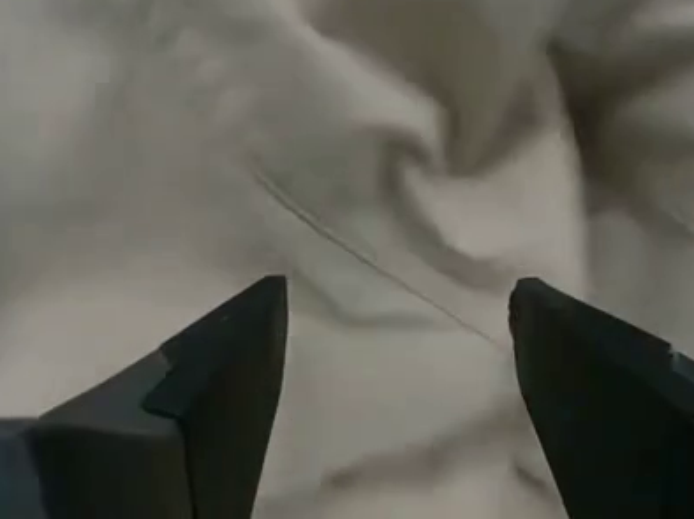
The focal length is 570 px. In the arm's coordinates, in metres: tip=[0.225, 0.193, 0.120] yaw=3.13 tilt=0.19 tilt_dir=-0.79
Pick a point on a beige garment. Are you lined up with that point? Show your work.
Beige garment: pixel (402, 150)
Going straight down, the gripper lands at: (421, 186)
Error right in the picture ≈ -0.008 m
Error up in the picture ≈ 0.015 m
Picture right, in the arm's axes = (cos(yaw), sin(yaw)) = (cos(3.13), sin(3.13)) = (-1.000, 0.012)
Picture up, in the arm's axes = (-sin(yaw), cos(yaw)) = (-0.012, -1.000)
Move = error right * picture right + error up * picture up = -0.008 * (-1.000, 0.012) + 0.015 * (-0.012, -1.000) = (0.008, -0.015) m
Target = tip + move = (0.225, 0.193) + (0.008, -0.015) = (0.233, 0.178) m
Length of the move = sqrt(0.008^2 + (-0.015)^2) = 0.017 m
Lined up (within 0.02 m)? 0.017 < 0.02, so yes
